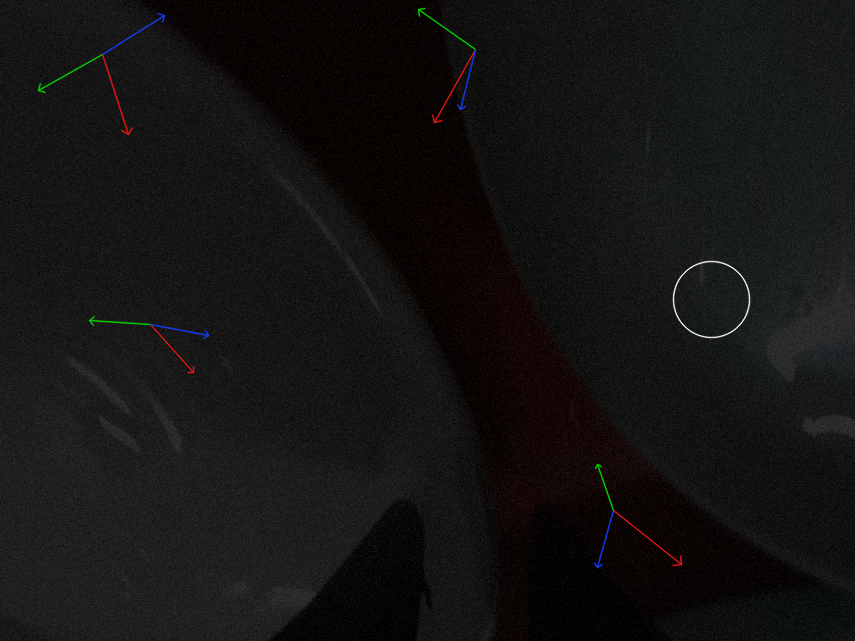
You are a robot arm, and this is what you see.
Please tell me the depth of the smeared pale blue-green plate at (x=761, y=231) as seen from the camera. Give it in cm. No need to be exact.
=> approximately 8 cm
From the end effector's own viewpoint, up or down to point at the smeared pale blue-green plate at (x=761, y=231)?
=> up
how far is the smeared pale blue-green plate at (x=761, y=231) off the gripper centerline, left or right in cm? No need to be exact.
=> right 4 cm
